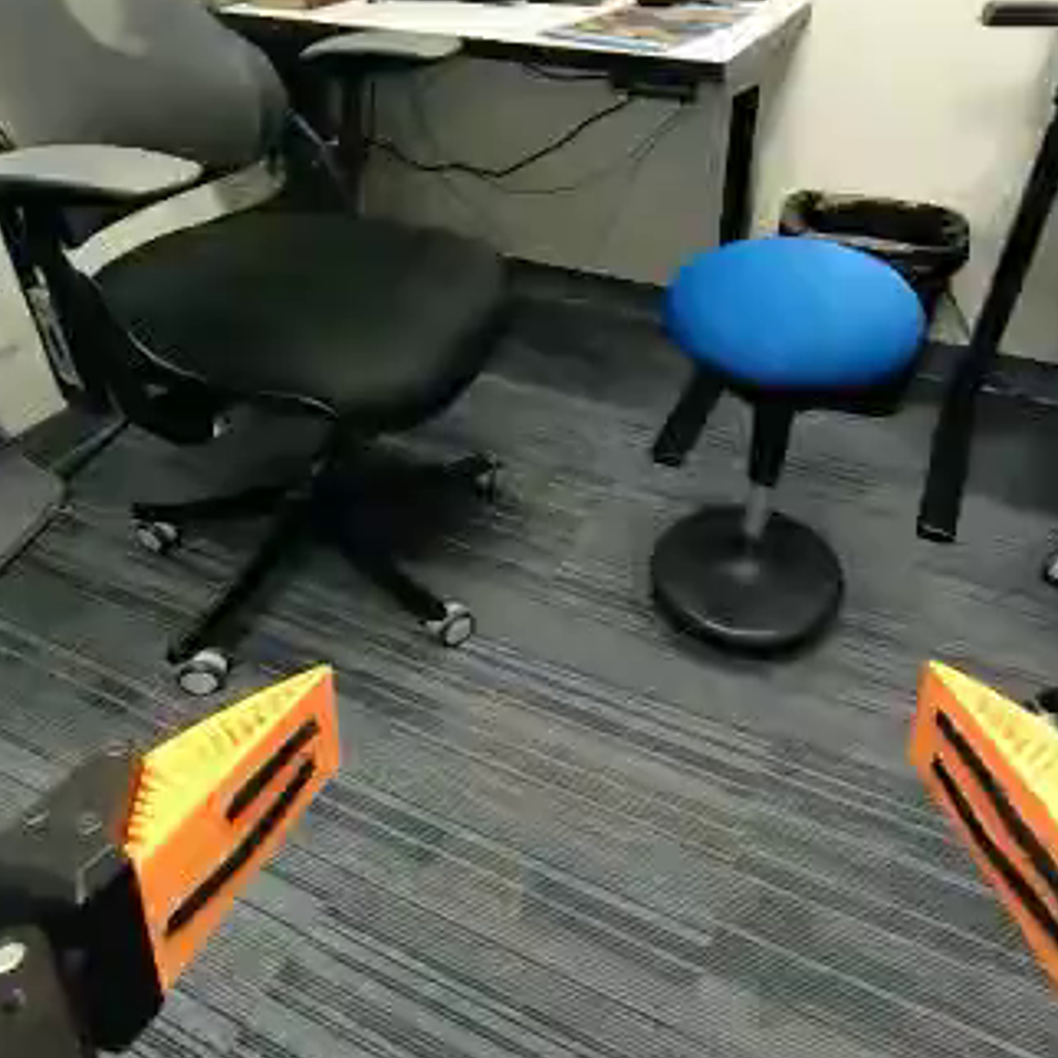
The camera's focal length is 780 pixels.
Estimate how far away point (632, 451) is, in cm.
167.1
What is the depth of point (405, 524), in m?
1.481
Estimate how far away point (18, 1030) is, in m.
0.095
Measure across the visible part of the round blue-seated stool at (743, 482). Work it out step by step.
True size ≈ 59.7 cm
Edges: (694, 634), (822, 240)
Size in the image = √((822 - 694)² + (634 - 240)²) = 414 px
